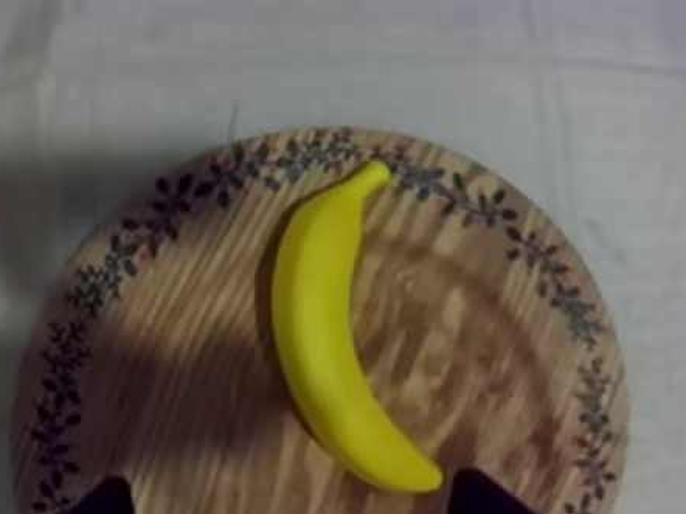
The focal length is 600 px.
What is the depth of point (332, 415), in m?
0.275
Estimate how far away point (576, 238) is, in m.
0.312
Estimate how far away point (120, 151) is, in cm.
29.5
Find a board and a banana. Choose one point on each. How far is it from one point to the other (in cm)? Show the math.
Board: pixel (148, 406), depth ≈ 29.0 cm
Banana: pixel (336, 334), depth ≈ 27.7 cm
Offset across the image ≈ 9.8 cm
Depth offset = 29.0 - 27.7 = 1.3 cm
Straight-line distance = √(offset across the image² + depth offset²) = √(9.8² + 1.3²) = 9.9 cm
